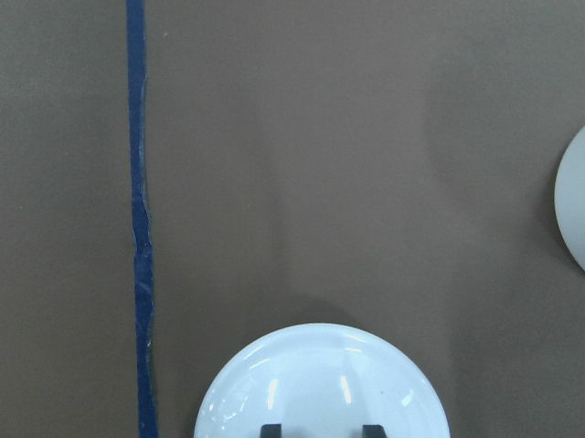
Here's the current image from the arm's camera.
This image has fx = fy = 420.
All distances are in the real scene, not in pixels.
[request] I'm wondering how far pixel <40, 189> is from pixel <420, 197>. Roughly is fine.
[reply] about 19cm
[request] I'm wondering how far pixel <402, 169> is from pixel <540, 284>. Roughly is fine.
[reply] about 9cm
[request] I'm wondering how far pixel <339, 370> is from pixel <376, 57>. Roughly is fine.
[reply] about 15cm
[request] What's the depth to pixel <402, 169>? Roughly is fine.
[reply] about 21cm
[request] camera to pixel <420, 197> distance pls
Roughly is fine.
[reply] about 21cm
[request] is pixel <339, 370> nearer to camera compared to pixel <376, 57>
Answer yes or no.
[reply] yes
